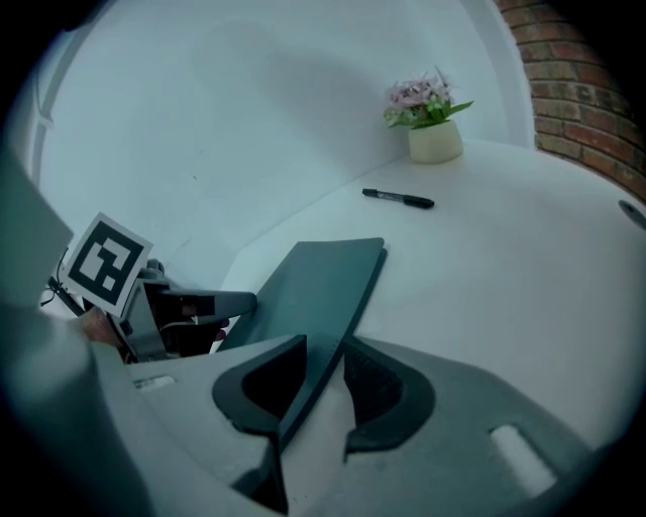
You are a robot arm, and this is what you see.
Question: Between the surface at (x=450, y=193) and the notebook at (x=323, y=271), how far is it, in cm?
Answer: 21.0 cm

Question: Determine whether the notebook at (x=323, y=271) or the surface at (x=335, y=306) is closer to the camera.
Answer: the surface at (x=335, y=306)

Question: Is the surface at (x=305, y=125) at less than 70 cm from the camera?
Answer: yes

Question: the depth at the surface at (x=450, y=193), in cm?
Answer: 17.1 cm

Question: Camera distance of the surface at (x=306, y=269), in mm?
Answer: 184 mm

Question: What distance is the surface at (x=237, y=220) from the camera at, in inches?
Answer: 16.5 in

